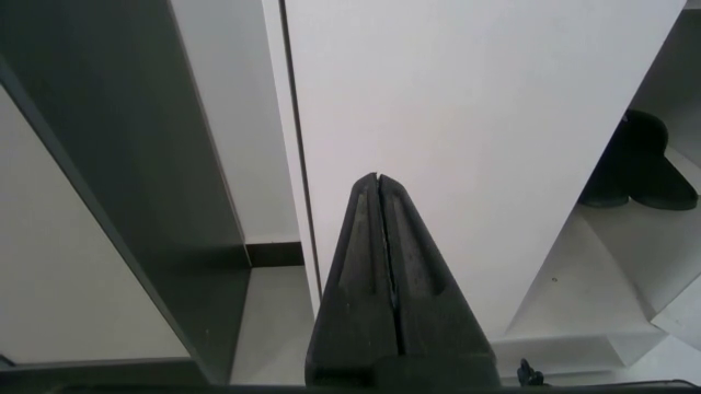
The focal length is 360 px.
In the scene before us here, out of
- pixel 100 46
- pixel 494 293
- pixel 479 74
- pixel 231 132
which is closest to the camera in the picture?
pixel 479 74

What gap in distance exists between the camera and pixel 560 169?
321 mm

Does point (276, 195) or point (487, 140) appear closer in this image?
point (487, 140)

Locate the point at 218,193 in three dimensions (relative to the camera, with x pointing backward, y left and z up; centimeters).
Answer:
(-62.6, 22.8, 1.3)

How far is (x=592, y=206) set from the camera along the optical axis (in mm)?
418

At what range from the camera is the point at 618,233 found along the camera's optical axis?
0.614 metres

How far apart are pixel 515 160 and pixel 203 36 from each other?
439 millimetres

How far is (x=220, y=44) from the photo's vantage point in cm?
50.5

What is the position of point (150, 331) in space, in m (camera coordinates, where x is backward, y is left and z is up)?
(-0.467, 0.260, -0.171)

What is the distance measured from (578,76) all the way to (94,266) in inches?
19.09

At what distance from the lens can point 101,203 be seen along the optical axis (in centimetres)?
33.0

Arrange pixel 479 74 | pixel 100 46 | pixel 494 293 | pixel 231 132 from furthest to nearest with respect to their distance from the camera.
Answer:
pixel 231 132 → pixel 494 293 → pixel 100 46 → pixel 479 74

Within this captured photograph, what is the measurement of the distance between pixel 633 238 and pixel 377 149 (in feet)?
1.739

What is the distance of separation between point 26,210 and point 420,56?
0.370 metres

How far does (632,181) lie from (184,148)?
580mm

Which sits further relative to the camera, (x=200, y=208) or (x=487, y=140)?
(x=200, y=208)

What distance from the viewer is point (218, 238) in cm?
61.3

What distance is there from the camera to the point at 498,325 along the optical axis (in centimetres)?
50.4

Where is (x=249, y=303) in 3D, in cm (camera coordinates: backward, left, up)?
(-73.9, 20.6, -21.3)

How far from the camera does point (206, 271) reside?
55.9 cm

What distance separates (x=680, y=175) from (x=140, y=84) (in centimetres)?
64.4

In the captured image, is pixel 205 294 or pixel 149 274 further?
pixel 205 294

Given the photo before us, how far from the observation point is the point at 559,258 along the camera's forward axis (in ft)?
2.050
